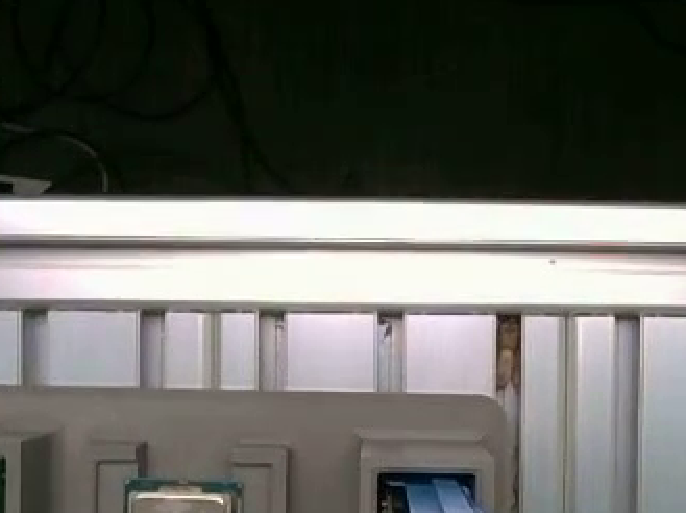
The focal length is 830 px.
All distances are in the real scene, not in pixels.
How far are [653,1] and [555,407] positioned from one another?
997 millimetres

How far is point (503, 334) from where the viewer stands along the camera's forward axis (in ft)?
0.909

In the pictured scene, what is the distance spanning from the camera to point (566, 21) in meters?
1.121

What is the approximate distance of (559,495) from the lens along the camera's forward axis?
26.7cm

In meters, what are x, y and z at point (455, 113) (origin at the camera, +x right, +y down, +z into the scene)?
(0.152, -0.190, 1.120)

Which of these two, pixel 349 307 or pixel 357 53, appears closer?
pixel 349 307

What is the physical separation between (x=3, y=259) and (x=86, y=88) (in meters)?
0.930

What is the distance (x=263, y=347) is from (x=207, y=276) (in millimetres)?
30

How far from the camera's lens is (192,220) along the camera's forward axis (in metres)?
0.282

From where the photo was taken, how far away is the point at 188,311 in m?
0.281

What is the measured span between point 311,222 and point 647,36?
97.8cm

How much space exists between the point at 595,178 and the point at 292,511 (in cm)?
93.2

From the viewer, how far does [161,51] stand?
1.154 meters

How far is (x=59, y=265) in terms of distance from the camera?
0.284 m

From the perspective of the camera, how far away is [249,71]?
1142 mm

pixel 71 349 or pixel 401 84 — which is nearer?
pixel 71 349

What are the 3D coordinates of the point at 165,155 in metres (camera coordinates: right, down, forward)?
(-0.235, -0.133, 1.142)

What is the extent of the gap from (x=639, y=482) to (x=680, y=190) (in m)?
0.919

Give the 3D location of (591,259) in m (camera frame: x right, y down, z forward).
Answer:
(0.084, 0.001, 0.274)

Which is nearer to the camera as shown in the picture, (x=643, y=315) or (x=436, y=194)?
(x=643, y=315)

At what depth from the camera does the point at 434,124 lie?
3.674 ft
